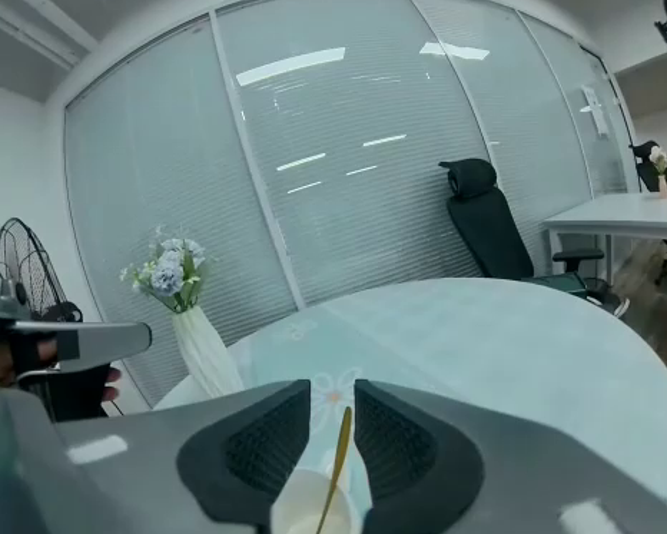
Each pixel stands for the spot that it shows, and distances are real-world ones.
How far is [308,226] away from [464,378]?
0.72 meters

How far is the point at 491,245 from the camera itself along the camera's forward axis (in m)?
0.71

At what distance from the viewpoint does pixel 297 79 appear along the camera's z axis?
0.76 meters

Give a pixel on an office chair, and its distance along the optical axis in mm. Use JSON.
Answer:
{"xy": [494, 234], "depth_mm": 743}

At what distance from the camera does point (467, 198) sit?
0.75 meters

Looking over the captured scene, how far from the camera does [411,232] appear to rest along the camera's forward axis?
0.88 meters

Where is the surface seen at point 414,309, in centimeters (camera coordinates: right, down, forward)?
(21.2, 11.2, 54.2)

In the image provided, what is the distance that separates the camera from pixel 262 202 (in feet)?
2.70

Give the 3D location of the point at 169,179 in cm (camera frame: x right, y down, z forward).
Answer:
(-70.9, -38.5, 77.6)

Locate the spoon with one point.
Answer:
(332,488)

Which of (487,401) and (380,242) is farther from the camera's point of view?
(380,242)

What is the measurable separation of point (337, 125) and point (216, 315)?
3.120 ft

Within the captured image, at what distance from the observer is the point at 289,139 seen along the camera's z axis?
0.80 m

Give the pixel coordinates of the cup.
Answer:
(298, 526)

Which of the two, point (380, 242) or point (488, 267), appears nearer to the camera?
point (488, 267)

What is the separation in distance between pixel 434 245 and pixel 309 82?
888mm

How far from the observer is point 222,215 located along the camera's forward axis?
818mm

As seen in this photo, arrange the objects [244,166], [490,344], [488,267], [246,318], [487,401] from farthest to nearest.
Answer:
[246,318], [244,166], [488,267], [490,344], [487,401]

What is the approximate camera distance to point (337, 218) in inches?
33.52

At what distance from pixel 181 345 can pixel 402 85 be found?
120.5cm
